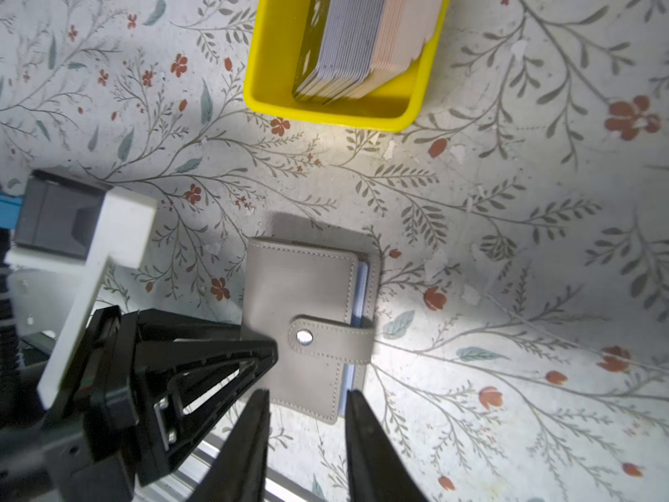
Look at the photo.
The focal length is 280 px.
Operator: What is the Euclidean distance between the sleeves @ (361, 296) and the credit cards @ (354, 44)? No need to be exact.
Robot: 12 centimetres.
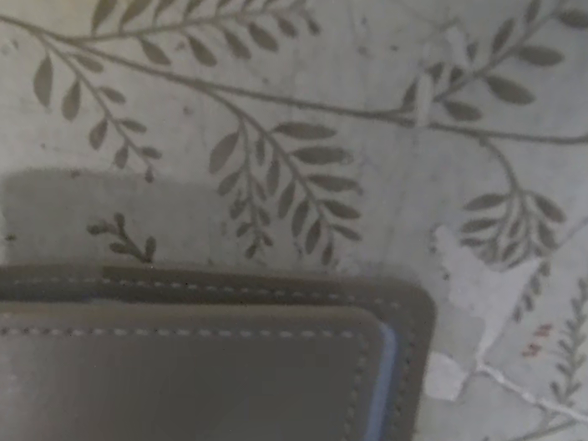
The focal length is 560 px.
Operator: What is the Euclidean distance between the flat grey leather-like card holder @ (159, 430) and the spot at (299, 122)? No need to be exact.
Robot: 5 centimetres.
